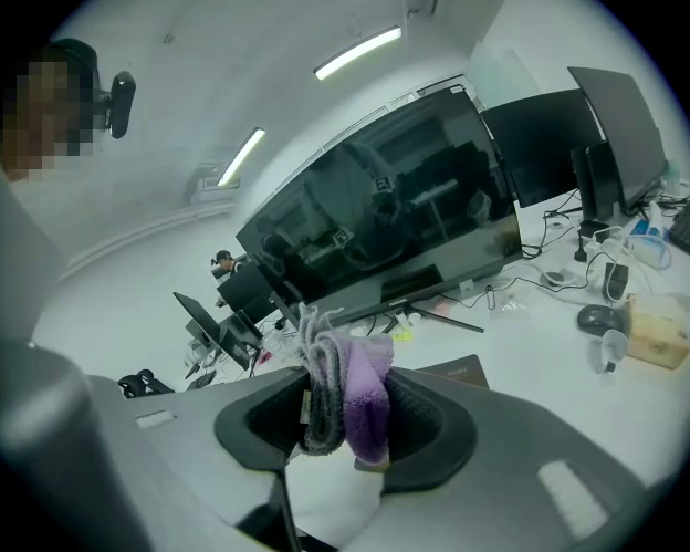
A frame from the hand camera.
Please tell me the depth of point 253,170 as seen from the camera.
114.3 inches
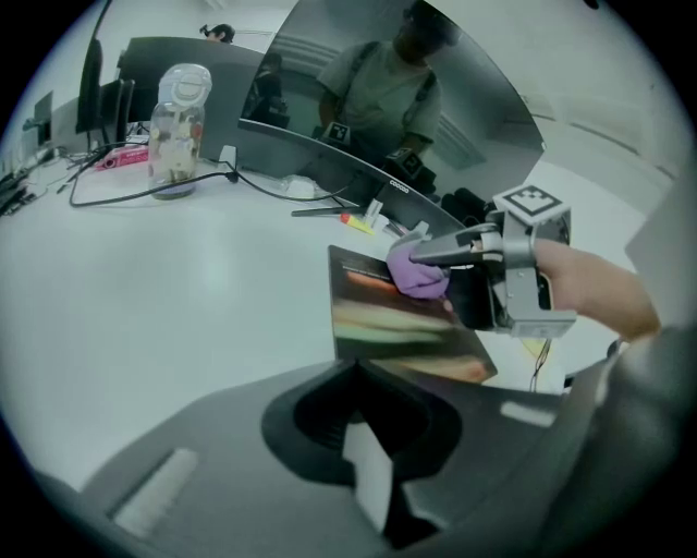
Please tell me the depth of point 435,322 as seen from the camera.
7.8 inches
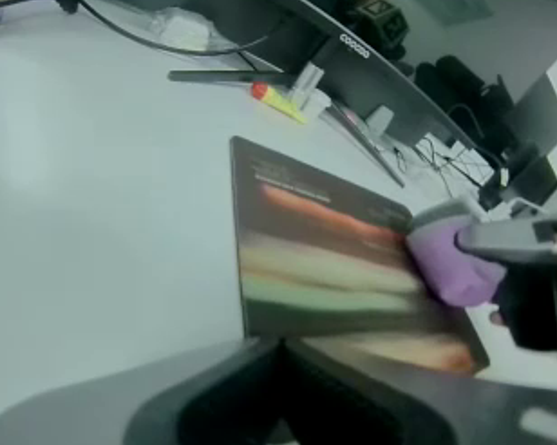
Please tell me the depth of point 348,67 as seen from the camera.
15.2 inches
